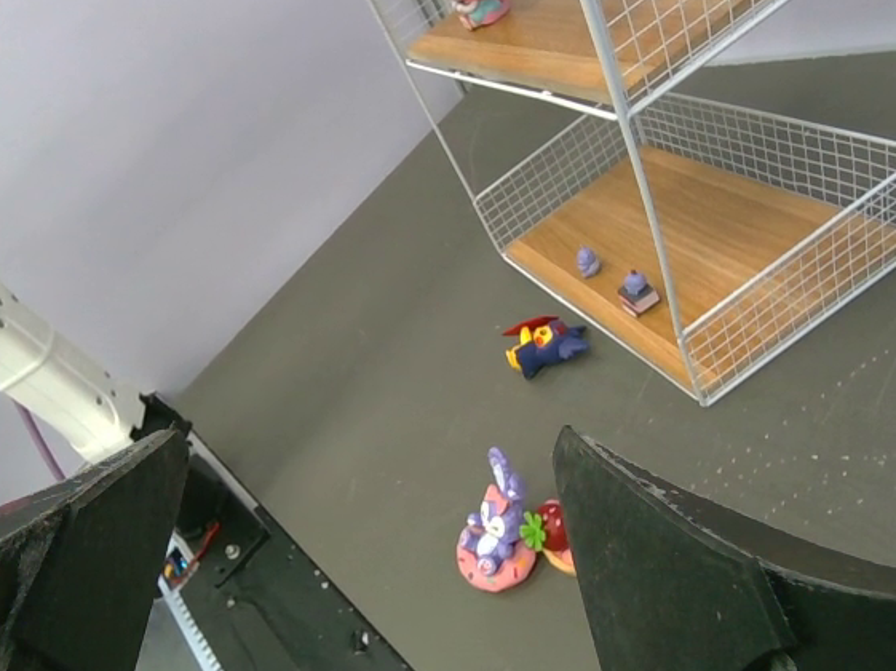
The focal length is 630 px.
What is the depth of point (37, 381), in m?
0.51
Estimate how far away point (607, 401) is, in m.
0.50
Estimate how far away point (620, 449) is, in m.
0.47
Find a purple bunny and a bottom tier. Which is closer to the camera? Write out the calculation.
Purple bunny: pixel (489, 536), depth ≈ 44.8 cm
Bottom tier: pixel (727, 224), depth ≈ 53.9 cm
Depths: 44.8 < 53.9
Closer: purple bunny
